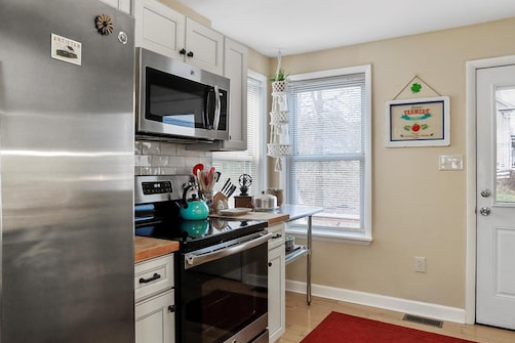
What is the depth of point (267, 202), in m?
3.086
